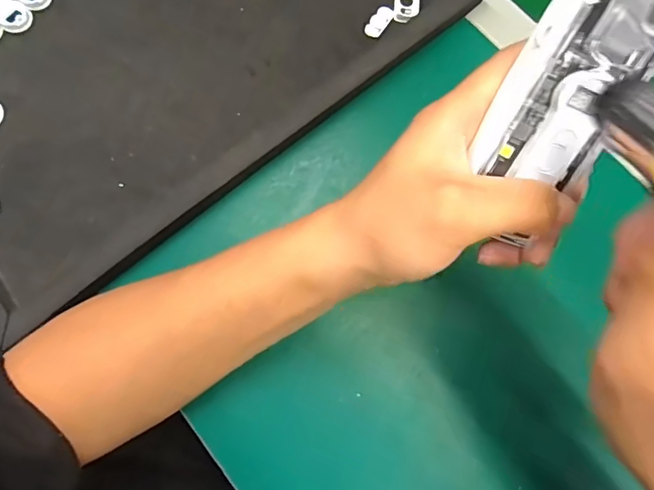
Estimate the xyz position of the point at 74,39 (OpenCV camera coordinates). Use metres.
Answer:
(-0.195, -0.159, 0.341)

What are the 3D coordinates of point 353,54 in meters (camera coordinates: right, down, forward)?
(0.020, -0.145, 0.341)

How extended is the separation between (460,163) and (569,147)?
0.142ft

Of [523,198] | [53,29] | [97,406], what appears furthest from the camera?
[53,29]

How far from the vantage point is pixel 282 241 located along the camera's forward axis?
23.8 cm

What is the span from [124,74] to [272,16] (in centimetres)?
12.2

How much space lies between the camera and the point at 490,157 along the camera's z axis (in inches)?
7.85

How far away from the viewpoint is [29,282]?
1.013ft

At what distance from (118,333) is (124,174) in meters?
0.123

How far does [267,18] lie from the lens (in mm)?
349

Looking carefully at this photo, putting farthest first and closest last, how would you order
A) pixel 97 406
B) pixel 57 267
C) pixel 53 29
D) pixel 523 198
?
pixel 53 29
pixel 57 267
pixel 97 406
pixel 523 198

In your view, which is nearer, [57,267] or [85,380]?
[85,380]

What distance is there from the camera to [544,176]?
0.655 feet

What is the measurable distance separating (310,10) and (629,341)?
30.7cm

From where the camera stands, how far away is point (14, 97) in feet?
1.095

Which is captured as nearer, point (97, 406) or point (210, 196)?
point (97, 406)

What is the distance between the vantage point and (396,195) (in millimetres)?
199

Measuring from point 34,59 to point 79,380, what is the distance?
245mm

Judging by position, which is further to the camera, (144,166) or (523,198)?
(144,166)

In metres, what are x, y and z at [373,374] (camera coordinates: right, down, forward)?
(0.031, 0.084, 0.328)

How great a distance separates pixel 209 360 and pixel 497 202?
17.0cm

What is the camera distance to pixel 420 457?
1.065 ft

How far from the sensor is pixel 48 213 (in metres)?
0.318
